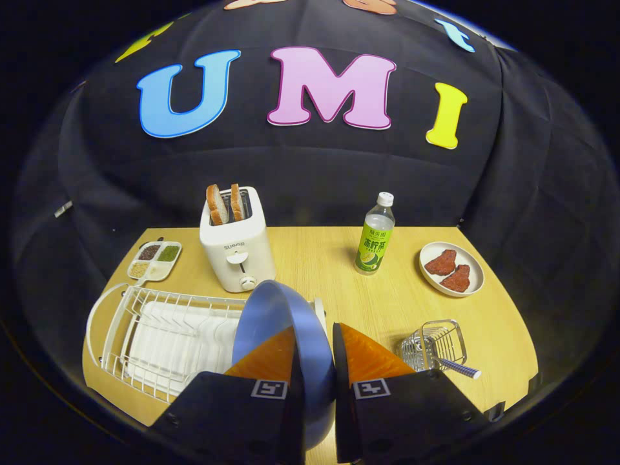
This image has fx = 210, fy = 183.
what depth is the surface at (318, 392) at
Answer: It's 7.3 cm away.
What's the distance to the surface at (261, 272) from the camera position?
Answer: The surface at (261, 272) sits about 39.0 cm away.
How far do you reckon the surface at (366, 351) is from the surface at (261, 272)?
Answer: It's about 32.1 cm.
Where along the depth axis is the surface at (295, 254), counting from the camera?
Answer: About 51.3 cm from the camera.
Depth reading at the surface at (366, 351)?
Answer: 9.3 cm.
Need the camera-distance difference: the surface at (421, 190) minus the surface at (203, 186).
Answer: Approximately 11.4 cm.
